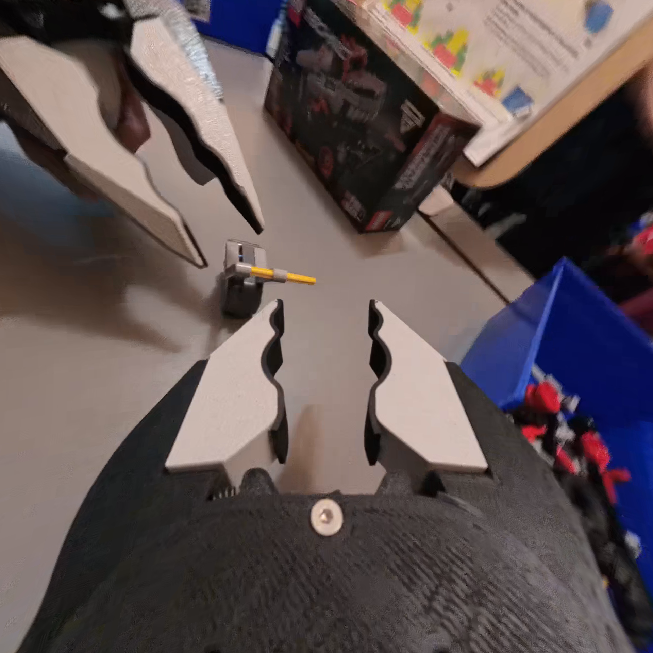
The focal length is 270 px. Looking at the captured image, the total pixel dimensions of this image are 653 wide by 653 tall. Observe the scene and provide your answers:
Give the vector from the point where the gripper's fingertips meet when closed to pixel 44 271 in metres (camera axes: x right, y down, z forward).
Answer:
(-0.169, -0.019, 0.012)

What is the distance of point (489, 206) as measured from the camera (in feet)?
3.28

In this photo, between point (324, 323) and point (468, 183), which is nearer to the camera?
point (324, 323)

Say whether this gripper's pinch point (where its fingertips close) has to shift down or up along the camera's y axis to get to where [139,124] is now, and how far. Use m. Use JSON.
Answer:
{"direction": "up", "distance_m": 0.113}

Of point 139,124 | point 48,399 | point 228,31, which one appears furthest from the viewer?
point 228,31

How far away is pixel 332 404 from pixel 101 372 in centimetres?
14.2

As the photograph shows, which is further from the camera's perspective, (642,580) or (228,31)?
(228,31)

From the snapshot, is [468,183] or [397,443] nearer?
[397,443]

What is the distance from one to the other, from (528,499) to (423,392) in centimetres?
3.2

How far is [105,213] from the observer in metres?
0.20

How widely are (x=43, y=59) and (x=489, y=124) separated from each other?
1.373 feet

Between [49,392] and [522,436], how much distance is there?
0.20 metres

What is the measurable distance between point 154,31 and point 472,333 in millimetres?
370

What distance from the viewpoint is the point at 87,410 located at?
0.459ft

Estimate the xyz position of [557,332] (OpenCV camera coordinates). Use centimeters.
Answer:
(28.7, 0.8, 34.0)

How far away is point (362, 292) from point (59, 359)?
234 millimetres

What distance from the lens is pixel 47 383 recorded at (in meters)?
0.14

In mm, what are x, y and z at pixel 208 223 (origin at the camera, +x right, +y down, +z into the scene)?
(-104, -91, 242)

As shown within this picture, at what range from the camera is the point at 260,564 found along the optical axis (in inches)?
1.73

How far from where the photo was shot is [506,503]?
0.182 ft

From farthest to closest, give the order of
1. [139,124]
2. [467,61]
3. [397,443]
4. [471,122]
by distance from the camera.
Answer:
1. [467,61]
2. [471,122]
3. [139,124]
4. [397,443]

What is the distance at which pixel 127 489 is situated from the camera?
0.187 feet

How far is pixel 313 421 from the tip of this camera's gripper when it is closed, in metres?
0.09

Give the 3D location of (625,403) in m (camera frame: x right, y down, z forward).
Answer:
(0.353, 0.091, 0.324)

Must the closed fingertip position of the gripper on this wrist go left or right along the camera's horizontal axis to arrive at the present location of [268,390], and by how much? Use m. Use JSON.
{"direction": "left", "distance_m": 0.017}

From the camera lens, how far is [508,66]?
0.33 metres

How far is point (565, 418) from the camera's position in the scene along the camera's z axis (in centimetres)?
33.1
